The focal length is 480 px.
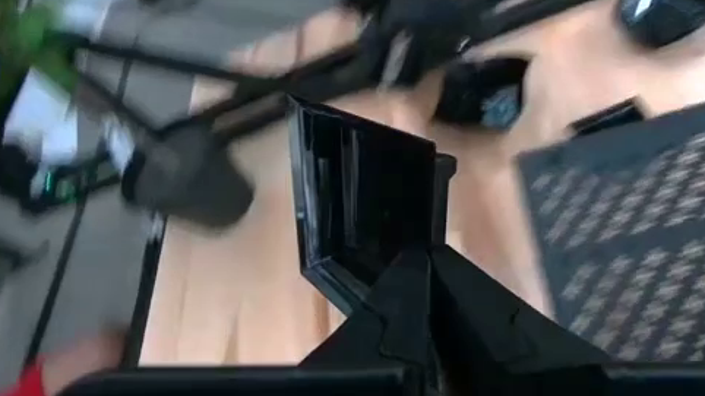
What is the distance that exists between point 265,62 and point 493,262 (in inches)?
18.46

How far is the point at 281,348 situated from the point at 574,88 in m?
0.37

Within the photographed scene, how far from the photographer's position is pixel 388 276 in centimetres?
8.5

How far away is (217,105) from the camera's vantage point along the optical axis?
0.67 metres

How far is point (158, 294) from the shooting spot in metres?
0.56

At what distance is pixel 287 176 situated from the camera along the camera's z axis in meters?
0.56

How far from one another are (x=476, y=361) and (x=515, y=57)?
426mm

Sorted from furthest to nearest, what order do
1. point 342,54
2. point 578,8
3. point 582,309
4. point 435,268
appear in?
point 342,54 → point 578,8 → point 582,309 → point 435,268

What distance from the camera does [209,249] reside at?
557 mm

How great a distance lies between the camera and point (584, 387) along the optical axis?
37 millimetres

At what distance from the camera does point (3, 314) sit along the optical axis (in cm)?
225.9

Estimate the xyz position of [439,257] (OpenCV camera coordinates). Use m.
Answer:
(0.018, 0.012, 0.095)

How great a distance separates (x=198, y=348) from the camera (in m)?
0.49

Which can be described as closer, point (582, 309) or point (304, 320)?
point (582, 309)

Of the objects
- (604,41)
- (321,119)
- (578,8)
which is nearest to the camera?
(321,119)

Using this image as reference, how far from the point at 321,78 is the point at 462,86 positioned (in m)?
0.19

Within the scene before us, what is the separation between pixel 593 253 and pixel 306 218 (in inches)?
5.89

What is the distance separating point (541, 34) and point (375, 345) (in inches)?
19.80

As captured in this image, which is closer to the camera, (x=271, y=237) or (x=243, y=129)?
(x=271, y=237)

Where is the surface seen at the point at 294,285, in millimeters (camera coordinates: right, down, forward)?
(-56, 86, 475)

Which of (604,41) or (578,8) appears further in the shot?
(578,8)

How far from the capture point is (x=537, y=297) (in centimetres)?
35.8

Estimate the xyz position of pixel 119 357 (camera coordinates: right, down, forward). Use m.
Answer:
(-0.256, 0.175, 0.547)
